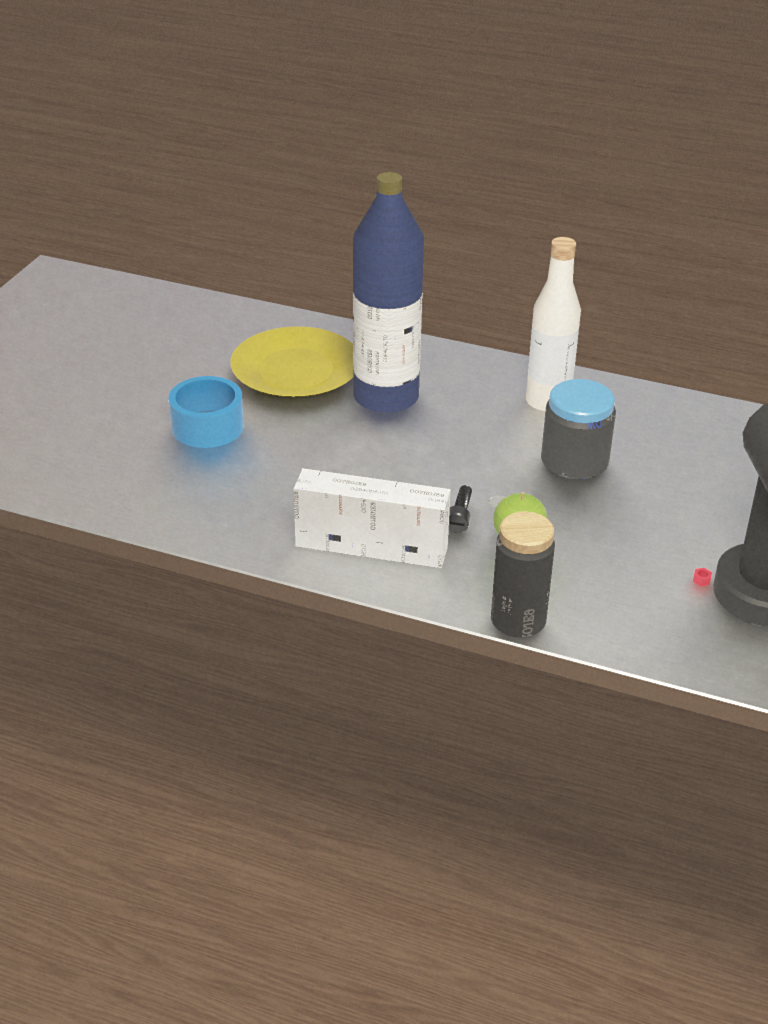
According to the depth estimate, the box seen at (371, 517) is 160 cm from the camera.
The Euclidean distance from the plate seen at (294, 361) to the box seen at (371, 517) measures 43 cm.
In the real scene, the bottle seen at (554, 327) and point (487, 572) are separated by 36 cm, point to point.
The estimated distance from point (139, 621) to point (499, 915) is 93 cm.
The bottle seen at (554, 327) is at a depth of 180 cm.
